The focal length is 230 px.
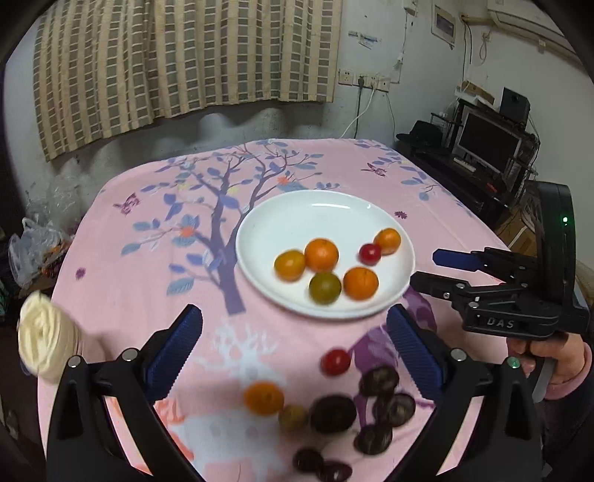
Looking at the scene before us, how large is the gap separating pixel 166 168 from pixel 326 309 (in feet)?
1.73

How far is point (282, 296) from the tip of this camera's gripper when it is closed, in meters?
0.14

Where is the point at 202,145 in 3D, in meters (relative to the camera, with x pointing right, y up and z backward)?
(-0.425, 0.459, -0.935)

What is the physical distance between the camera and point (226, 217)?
38.3cm

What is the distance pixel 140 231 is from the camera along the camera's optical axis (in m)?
0.34

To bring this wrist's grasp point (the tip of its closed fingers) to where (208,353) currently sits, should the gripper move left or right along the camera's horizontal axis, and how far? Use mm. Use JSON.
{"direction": "left", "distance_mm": 94}

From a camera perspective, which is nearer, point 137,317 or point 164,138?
point 137,317

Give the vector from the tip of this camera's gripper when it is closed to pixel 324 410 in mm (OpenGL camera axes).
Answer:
(28, -116, -36)

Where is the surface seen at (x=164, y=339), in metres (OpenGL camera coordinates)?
(-0.052, -0.038, -0.076)

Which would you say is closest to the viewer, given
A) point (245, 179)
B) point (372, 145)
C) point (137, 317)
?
point (137, 317)

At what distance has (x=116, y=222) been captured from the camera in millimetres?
354

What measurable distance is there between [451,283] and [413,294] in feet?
0.48

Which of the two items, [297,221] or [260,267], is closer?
[260,267]

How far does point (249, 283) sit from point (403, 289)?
7.61 inches

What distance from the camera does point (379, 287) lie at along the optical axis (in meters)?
0.29

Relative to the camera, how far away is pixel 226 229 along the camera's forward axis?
1.180 ft

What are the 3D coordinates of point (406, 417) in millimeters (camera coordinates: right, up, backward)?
(111, -172, -156)

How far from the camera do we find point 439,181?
1.01m

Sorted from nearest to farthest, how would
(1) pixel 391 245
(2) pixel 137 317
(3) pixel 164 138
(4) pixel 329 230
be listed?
(2) pixel 137 317, (1) pixel 391 245, (4) pixel 329 230, (3) pixel 164 138

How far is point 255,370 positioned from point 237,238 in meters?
0.17

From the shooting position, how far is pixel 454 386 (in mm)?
48

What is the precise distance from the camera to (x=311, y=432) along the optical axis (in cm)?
16.4

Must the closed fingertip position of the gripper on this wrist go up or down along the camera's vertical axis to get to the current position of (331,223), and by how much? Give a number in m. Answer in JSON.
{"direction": "up", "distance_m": 0.070}

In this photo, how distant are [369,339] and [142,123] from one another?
0.91m

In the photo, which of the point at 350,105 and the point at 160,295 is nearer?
the point at 160,295

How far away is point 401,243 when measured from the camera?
32.8 cm

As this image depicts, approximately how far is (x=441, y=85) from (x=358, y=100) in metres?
0.71
